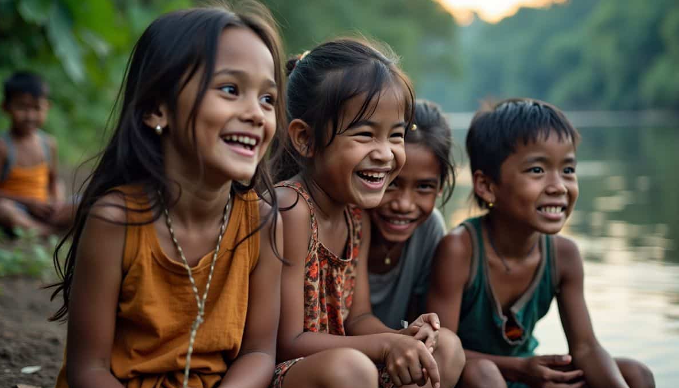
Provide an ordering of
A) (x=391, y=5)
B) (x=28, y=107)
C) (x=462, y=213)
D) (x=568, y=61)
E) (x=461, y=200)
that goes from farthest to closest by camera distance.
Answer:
(x=568, y=61), (x=391, y=5), (x=461, y=200), (x=462, y=213), (x=28, y=107)

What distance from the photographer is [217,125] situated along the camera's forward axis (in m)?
1.81

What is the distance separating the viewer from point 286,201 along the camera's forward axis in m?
2.21

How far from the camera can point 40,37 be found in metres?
9.29

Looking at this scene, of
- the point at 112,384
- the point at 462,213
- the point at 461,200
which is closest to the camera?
the point at 112,384

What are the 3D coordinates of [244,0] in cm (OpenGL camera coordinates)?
(-26, 52, -211)

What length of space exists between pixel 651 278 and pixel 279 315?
3580 mm

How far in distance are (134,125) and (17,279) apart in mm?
2587

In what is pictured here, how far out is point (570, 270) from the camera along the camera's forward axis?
284 centimetres

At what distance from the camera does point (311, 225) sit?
2.27m

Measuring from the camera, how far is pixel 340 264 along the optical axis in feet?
7.82

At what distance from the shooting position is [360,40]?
253cm

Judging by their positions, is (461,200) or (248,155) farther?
(461,200)

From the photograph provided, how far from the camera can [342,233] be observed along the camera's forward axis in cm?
245

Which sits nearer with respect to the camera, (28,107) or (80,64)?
(28,107)

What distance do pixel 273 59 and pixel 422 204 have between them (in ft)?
3.49

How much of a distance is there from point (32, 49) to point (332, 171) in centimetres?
815

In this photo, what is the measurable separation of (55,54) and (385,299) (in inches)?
283

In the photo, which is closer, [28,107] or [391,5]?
[28,107]

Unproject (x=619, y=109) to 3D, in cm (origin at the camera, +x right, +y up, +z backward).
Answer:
(1844, 558, -5092)

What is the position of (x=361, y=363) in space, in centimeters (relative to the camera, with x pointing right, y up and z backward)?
(5, -40, -186)

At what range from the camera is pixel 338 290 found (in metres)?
2.38

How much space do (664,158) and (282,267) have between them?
45.9 feet
